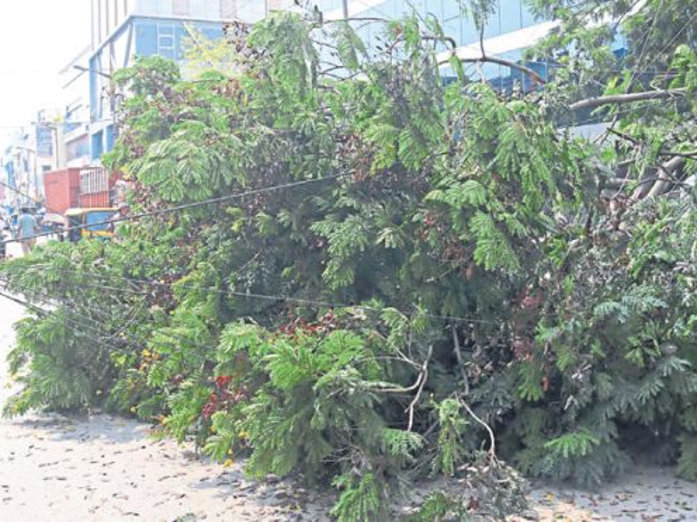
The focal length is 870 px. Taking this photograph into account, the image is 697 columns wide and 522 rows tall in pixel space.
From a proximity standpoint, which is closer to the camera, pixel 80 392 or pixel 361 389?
pixel 361 389

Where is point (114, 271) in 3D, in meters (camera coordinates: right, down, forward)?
(-2.37, 0.11, 8.82)

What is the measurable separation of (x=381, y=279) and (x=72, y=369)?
3.57 meters

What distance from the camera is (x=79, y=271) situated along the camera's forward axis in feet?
28.6

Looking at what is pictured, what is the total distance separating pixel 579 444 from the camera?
6.02 metres

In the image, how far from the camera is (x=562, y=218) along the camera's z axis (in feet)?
22.8

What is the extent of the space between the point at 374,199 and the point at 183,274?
2.58 m

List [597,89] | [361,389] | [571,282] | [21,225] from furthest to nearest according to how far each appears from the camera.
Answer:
1. [21,225]
2. [597,89]
3. [571,282]
4. [361,389]

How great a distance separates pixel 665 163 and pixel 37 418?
21.1ft

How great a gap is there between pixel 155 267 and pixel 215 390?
2.50 metres

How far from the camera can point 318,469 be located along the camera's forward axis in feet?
19.8

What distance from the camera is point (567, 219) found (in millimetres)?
6988

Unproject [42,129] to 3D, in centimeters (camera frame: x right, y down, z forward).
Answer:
(-2726, -1172, 7742)

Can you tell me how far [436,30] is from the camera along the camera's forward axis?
21.7ft

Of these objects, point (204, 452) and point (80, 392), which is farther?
point (80, 392)

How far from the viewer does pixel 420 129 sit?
620 centimetres

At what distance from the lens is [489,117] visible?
591cm

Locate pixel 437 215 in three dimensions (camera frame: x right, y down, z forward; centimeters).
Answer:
(62, -32, 613)

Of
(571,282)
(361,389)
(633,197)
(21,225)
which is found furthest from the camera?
(21,225)

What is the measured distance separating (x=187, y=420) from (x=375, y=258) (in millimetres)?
1902

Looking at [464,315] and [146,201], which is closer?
[464,315]

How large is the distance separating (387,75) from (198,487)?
132 inches

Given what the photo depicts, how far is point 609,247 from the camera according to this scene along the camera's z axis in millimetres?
6625
